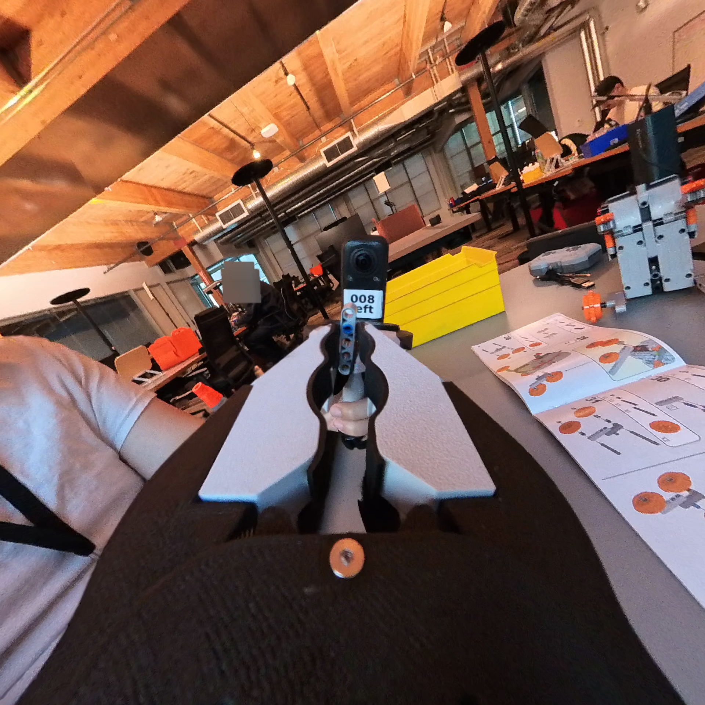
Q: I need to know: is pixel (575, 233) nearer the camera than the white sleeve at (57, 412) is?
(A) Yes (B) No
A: (B) No
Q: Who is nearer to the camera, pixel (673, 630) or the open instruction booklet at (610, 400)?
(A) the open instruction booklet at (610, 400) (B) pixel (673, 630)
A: (B) pixel (673, 630)
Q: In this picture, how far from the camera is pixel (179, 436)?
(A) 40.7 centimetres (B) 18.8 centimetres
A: (A) 40.7 centimetres
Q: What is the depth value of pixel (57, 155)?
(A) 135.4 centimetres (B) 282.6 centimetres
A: (B) 282.6 centimetres
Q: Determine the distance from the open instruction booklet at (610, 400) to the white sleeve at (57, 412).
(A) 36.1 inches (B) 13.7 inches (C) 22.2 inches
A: (C) 22.2 inches
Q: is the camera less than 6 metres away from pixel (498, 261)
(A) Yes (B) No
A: (A) Yes
